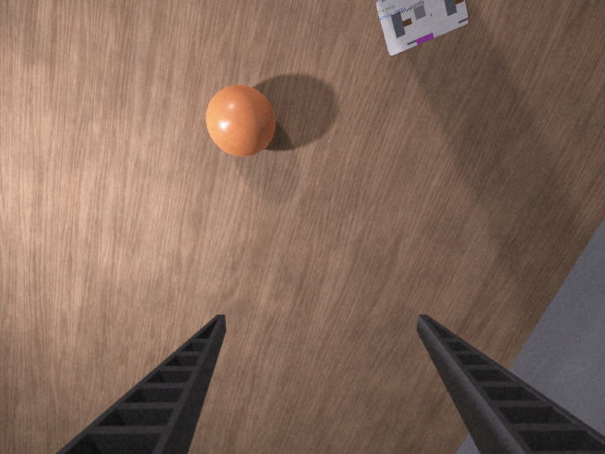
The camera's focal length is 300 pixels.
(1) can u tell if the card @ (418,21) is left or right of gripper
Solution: Right.
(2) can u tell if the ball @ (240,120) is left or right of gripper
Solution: Left.
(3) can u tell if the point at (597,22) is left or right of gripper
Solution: Right.
